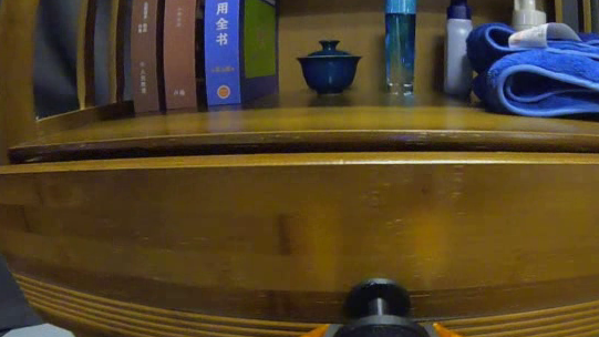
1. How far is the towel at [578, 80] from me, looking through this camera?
About 17.2 cm.
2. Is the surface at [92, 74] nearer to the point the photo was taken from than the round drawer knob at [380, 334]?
No.
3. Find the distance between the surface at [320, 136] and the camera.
About 15.8 cm.
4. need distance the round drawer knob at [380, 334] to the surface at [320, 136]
About 9.5 cm.
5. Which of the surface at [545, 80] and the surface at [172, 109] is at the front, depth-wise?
The surface at [545, 80].
